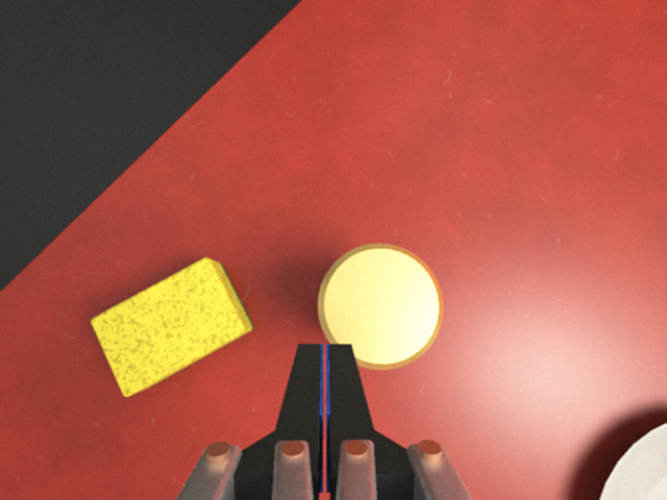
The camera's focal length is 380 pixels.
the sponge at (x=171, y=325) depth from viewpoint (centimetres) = 28.9
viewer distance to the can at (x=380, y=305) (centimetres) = 21.8
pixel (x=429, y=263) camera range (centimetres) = 33.2
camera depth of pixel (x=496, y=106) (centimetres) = 35.5
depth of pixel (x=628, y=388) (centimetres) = 31.5
